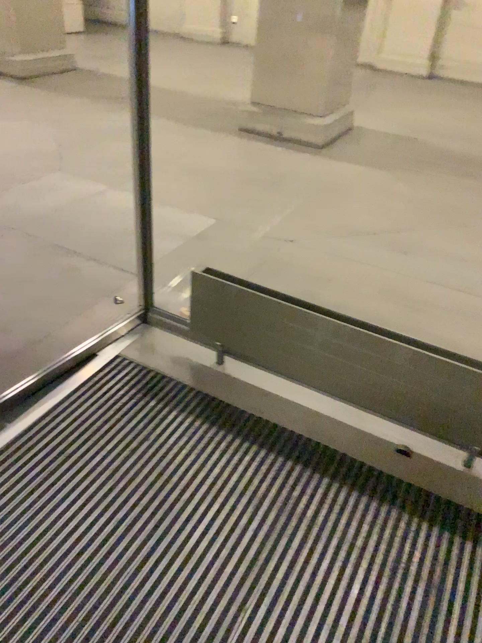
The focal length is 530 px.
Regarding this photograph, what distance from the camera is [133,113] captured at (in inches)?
75.4

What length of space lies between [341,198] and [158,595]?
9.87ft

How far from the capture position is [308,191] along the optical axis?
3854 mm

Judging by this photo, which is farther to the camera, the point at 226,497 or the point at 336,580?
the point at 226,497

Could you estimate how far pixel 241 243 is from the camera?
3088 millimetres

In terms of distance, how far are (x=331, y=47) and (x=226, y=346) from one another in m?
3.28

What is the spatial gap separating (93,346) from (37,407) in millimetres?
372

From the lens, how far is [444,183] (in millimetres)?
4207

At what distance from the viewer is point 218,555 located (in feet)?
4.87

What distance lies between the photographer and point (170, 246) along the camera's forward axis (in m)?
2.99

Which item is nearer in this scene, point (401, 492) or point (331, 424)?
point (401, 492)

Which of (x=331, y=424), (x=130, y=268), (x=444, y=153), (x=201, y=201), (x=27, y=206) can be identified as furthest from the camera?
(x=444, y=153)

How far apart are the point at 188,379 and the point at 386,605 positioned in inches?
40.7

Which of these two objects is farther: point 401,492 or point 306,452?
point 306,452

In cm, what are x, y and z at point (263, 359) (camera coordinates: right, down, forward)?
(9, 17, 206)

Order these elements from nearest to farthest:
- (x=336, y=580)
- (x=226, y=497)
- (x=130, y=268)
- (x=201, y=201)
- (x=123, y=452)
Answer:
(x=336, y=580) < (x=226, y=497) < (x=123, y=452) < (x=130, y=268) < (x=201, y=201)

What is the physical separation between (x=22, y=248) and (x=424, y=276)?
2.19 metres

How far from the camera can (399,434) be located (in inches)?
75.6

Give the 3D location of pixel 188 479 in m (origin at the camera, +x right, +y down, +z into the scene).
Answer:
(-0.16, 0.53, 1.69)

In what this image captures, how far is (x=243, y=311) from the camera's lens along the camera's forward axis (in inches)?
77.0

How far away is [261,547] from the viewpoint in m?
1.51

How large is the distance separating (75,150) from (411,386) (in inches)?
136

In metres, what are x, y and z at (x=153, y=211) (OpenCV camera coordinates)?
(-0.55, -0.65, 3.34)
